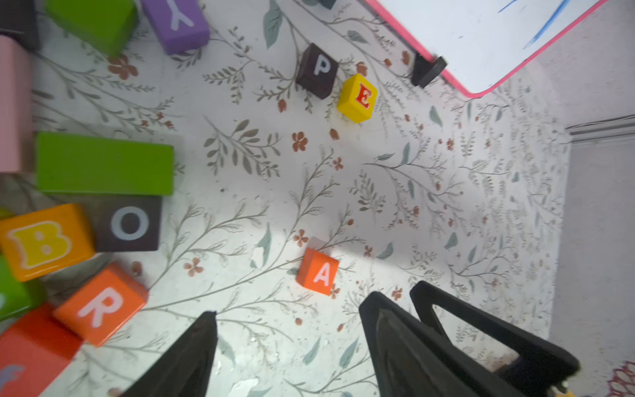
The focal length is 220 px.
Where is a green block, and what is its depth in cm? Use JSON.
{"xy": [80, 164], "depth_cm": 12.2}
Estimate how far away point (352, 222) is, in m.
0.235
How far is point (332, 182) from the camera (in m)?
0.223
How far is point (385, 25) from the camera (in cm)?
25.4
